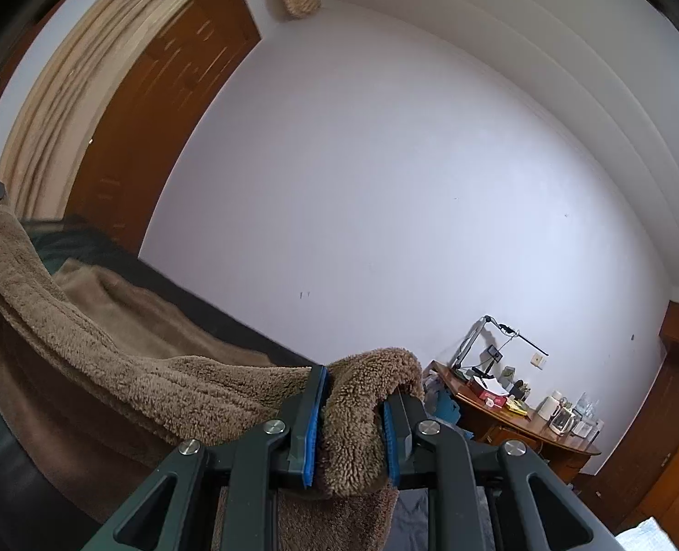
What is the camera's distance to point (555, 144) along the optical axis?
1.524 metres

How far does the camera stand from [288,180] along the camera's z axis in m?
1.547

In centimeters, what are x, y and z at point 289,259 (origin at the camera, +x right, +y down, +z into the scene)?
(-27.5, -9.3, 156.1)

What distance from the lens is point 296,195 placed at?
1547 millimetres

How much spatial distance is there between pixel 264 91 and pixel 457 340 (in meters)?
2.031

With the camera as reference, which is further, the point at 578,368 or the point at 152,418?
the point at 578,368

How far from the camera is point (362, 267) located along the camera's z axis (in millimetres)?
1561

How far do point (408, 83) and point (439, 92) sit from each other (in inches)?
8.27

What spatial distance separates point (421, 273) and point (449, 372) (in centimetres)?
59.7

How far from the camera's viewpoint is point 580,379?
1.659 meters

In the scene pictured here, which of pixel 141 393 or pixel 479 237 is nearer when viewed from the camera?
pixel 141 393

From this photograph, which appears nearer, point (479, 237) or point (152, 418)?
point (152, 418)

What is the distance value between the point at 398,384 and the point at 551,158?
229.8 cm

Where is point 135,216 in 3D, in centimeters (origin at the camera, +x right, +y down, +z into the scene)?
(-131.6, -40.8, 146.0)

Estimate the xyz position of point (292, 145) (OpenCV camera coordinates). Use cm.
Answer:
(-28.1, -77.6, 154.4)

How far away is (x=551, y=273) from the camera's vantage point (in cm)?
158.3

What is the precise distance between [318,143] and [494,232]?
1.193 metres

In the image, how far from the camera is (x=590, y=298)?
161.2cm

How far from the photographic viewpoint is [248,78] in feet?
5.061

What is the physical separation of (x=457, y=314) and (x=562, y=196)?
1.257 m

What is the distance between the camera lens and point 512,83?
1493mm
